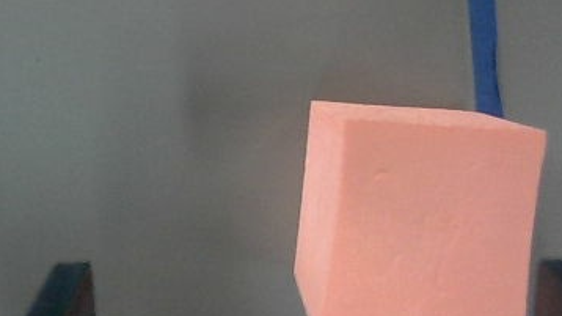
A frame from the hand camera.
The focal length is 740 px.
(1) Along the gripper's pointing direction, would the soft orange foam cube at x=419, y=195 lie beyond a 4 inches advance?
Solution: No
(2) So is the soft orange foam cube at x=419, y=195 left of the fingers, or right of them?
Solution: Right
